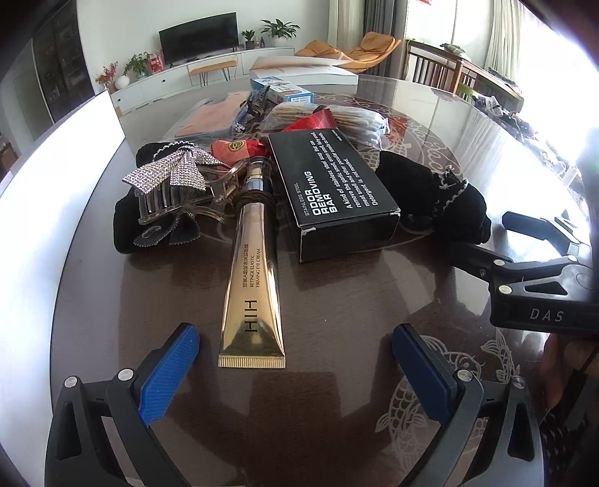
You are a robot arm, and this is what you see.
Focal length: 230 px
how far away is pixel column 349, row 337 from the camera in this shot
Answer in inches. 5 in
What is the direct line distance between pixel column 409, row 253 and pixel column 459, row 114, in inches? 20 in
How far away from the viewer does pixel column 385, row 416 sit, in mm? 90 mm
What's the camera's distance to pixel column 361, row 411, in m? 0.09 m
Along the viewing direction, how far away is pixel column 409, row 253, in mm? 143 mm
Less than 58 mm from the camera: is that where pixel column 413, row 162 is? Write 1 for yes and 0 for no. 0
